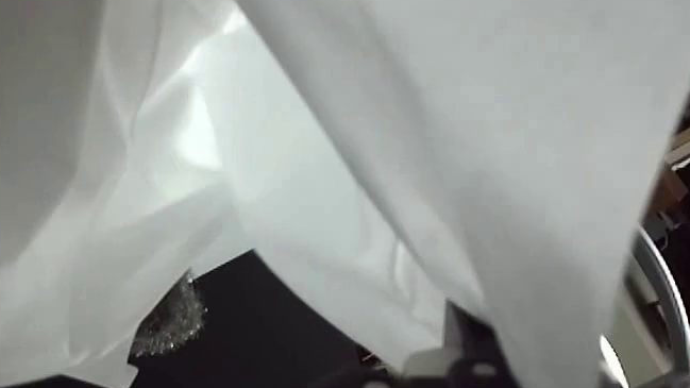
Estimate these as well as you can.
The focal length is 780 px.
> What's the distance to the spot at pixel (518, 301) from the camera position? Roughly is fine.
124 mm
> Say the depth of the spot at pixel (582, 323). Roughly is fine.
119 mm
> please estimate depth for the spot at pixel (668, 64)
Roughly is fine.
117 mm
